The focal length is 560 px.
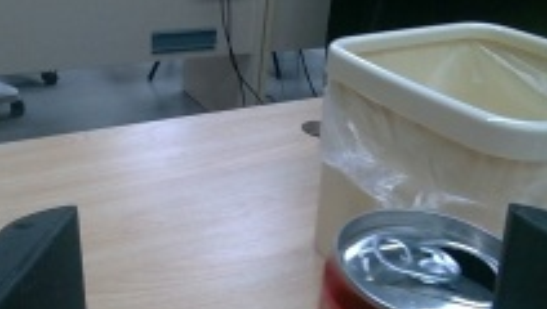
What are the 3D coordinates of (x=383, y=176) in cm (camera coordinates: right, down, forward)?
(6.0, 1.3, 31.4)

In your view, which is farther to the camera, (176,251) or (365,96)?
(176,251)

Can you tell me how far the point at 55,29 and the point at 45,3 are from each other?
7.1cm

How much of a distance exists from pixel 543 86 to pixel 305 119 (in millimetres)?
295

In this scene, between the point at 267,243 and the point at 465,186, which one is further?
the point at 267,243

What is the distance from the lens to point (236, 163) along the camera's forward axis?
0.54 metres

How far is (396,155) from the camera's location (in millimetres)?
315

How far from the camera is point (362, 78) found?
1.072ft

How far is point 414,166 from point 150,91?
7.064 ft

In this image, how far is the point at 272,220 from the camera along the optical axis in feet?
1.49

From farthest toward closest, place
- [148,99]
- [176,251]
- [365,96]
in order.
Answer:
[148,99], [176,251], [365,96]

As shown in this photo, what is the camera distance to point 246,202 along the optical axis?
475mm

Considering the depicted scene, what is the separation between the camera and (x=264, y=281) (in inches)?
15.00

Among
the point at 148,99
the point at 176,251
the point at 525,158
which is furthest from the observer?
the point at 148,99

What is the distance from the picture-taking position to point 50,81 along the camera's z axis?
7.599 ft

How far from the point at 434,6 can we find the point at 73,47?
0.96 m

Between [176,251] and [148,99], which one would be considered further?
[148,99]

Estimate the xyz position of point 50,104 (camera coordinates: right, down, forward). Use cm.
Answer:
(-86.0, -19.3, 212.0)

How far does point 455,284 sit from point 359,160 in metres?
0.18

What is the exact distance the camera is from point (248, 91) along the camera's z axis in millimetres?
1899

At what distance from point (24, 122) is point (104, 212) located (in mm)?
1711

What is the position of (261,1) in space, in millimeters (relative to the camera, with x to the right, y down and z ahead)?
(-40, -468, 1772)

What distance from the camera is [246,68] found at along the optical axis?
6.146 feet
